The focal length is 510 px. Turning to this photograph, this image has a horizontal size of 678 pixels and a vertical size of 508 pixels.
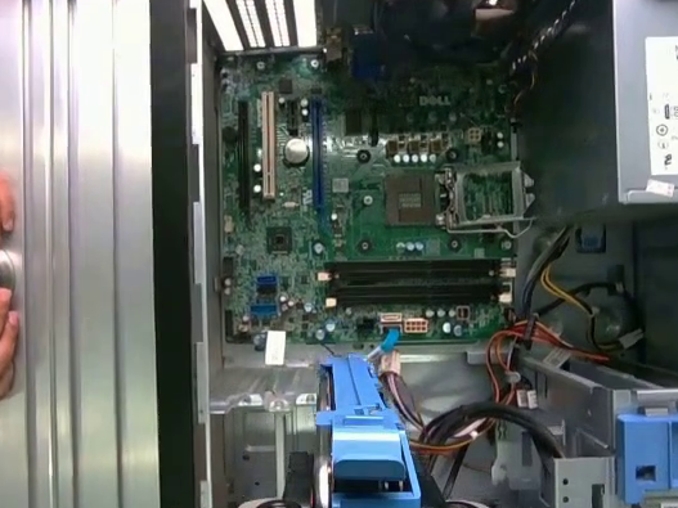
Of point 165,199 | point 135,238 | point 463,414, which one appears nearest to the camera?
point 165,199

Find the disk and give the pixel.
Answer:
(364, 455)

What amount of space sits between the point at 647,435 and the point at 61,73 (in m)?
0.518

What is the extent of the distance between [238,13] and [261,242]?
0.172 m

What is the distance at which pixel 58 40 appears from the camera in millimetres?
449

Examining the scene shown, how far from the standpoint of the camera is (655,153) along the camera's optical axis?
292mm

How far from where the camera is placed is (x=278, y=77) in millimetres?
432

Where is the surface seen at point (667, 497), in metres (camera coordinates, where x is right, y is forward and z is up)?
(0.184, 0.281, -0.136)

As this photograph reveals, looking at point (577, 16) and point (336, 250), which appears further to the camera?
point (336, 250)

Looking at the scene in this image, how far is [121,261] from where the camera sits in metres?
0.442

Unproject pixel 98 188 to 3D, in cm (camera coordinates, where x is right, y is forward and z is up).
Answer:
(-21.2, 44.4, 5.8)

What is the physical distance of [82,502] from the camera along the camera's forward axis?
431 millimetres

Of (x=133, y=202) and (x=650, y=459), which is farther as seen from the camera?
(x=133, y=202)

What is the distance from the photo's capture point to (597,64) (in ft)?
1.025

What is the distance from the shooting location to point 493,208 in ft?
1.409

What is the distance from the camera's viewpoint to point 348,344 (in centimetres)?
42.5

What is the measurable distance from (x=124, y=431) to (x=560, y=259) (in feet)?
1.341

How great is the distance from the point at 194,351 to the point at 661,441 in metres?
0.257
